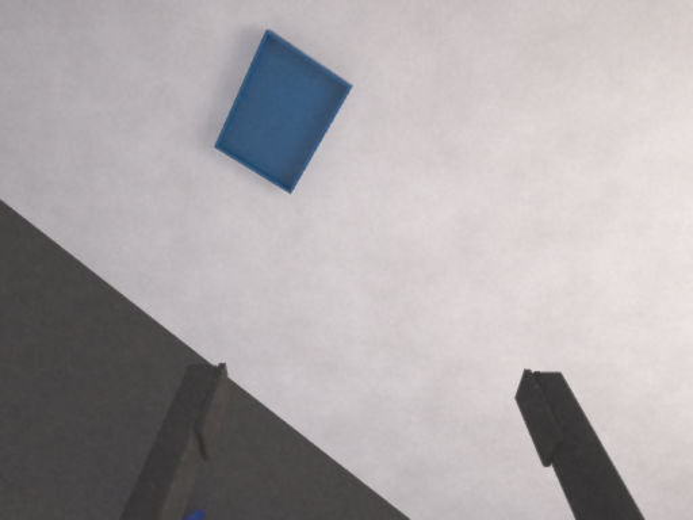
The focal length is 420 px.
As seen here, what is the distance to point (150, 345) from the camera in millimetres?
1695

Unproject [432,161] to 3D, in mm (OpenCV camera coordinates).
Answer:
(72, -82, 352)

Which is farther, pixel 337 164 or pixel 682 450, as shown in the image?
pixel 682 450

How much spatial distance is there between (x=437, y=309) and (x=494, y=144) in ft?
0.54

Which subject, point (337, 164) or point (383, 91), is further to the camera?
point (337, 164)

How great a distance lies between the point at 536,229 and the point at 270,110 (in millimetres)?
248

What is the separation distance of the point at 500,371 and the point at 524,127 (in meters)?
0.25

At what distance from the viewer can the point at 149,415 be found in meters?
1.89

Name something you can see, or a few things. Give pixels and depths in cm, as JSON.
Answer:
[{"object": "tray", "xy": [282, 111], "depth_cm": 34.4}]

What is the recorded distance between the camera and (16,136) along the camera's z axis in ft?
1.26

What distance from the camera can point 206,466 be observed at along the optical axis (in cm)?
200.7

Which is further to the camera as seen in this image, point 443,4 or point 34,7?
point 34,7

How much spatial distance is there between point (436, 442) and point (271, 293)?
26.8cm

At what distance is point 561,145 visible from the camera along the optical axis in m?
0.33

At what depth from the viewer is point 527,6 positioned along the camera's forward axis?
0.968 ft

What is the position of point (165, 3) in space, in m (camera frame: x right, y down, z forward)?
(-0.137, -0.195, 0.321)

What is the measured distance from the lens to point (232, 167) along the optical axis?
1.228ft

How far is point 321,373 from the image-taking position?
472 millimetres
